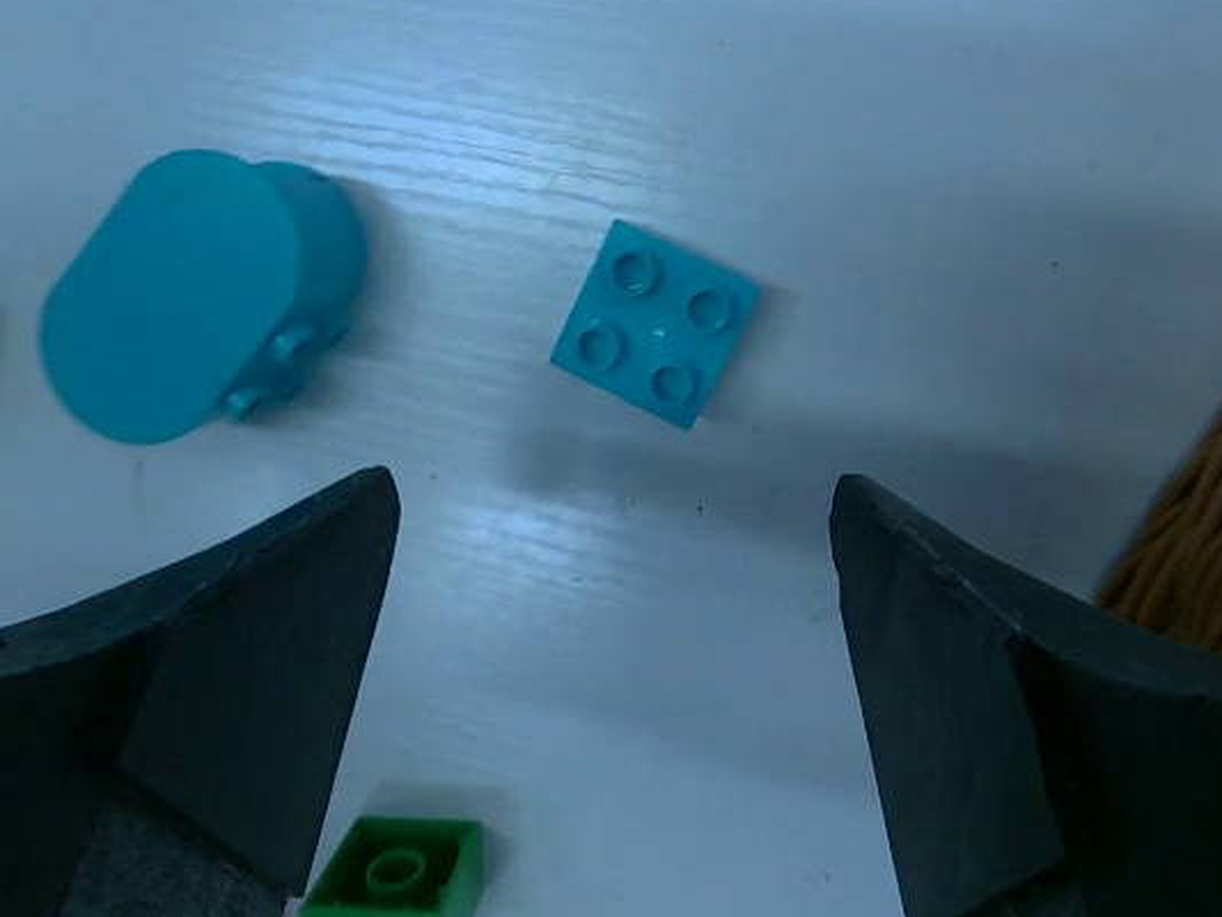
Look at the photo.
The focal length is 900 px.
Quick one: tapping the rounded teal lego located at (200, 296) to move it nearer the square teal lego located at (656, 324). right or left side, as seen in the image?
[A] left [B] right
[A] left

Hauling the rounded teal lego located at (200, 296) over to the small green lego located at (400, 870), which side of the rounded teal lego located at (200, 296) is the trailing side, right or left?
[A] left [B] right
[A] left

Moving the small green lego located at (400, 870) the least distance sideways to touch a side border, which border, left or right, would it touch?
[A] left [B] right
[A] left

